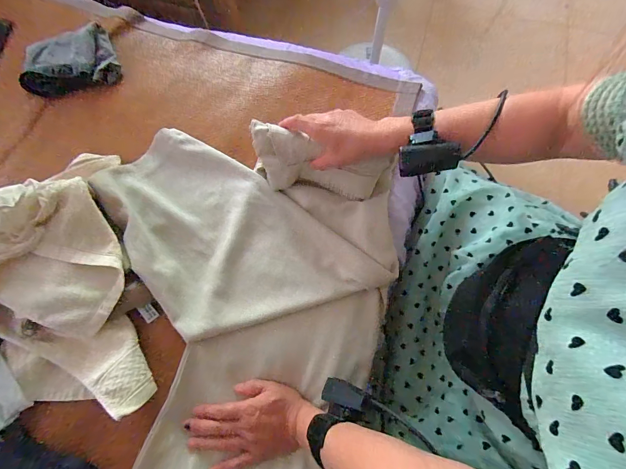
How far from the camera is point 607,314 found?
8.71 inches

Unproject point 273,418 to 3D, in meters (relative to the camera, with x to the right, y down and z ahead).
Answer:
(-0.055, 0.256, 0.456)

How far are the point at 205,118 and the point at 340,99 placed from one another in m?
0.263

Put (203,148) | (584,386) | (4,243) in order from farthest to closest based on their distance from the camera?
(203,148), (4,243), (584,386)

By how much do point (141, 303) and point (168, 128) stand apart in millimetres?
319

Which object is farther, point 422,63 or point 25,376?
point 422,63

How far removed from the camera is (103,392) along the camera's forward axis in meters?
0.432

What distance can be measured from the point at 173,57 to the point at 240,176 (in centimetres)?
33.9

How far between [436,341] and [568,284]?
1.272ft

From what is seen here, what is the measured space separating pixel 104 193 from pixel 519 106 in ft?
1.971

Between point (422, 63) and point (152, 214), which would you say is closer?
point (152, 214)

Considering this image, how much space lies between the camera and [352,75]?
2.206 ft

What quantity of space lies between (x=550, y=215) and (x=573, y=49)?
1457 millimetres

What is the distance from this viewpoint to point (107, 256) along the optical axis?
481 mm

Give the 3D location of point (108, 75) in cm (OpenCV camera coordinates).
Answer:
(-40.0, -31.2, 64.3)

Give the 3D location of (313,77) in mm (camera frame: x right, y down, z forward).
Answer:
(1, -314, 657)

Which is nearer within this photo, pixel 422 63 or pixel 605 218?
pixel 605 218

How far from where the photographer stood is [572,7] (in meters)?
1.467

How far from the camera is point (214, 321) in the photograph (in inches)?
19.14

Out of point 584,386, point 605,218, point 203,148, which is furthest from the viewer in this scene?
point 203,148

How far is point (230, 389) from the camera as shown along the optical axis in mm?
480

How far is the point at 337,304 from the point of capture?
52.7cm

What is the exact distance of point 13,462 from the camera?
419mm
